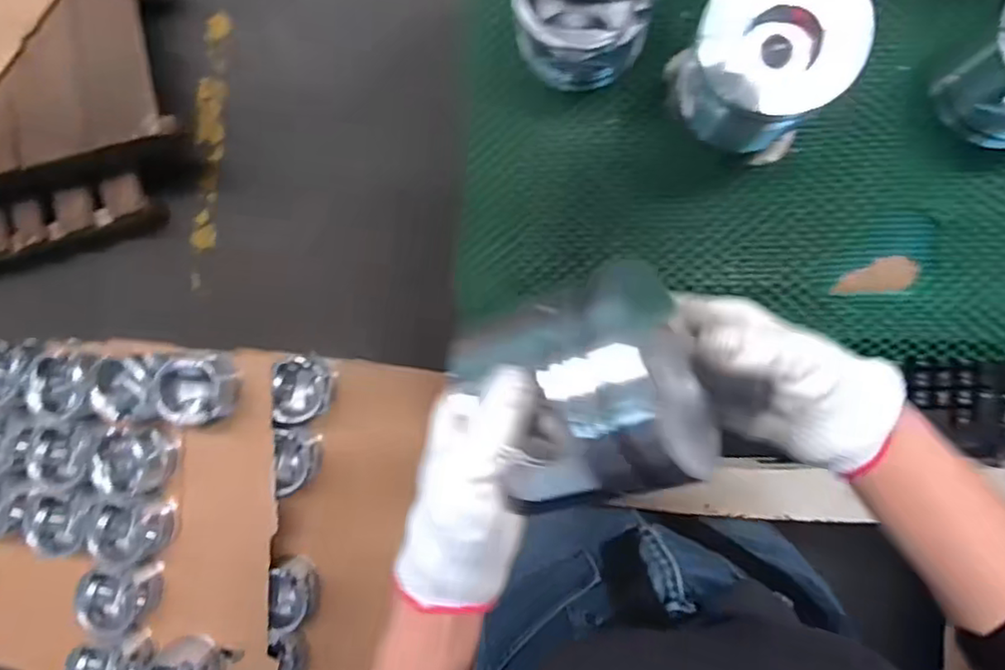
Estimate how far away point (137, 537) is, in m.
1.027
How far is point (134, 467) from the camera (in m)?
1.028
